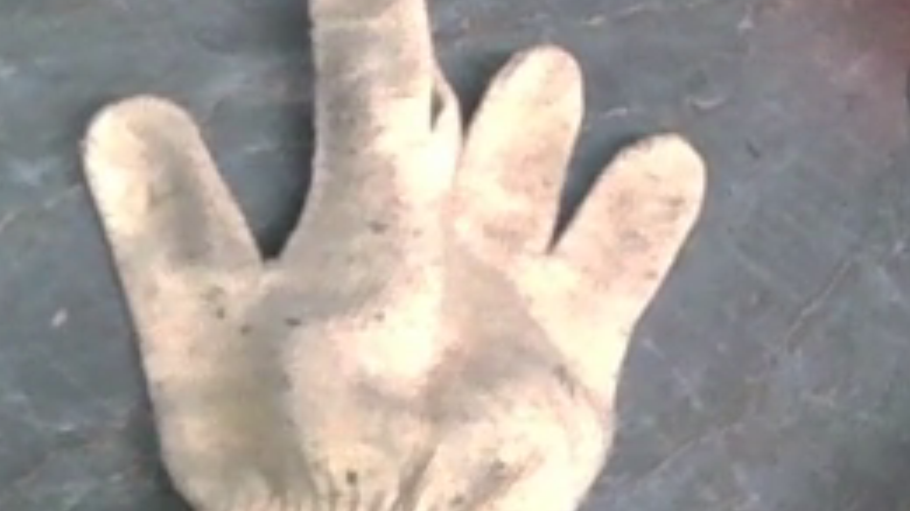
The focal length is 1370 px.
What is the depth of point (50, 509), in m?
0.286
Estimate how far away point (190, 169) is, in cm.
33.5
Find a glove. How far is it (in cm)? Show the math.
Position in the image: (390, 379)
Edge pixels: (115, 272), (608, 454)
Apparent span = √((608 - 115)² + (454 - 272)²) = 526 px
True span ≈ 12.3 cm
Distance = focal length × true span / apparent span = 1370 × 12.3 / 526 = 32.0 cm
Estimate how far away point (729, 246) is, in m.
0.383
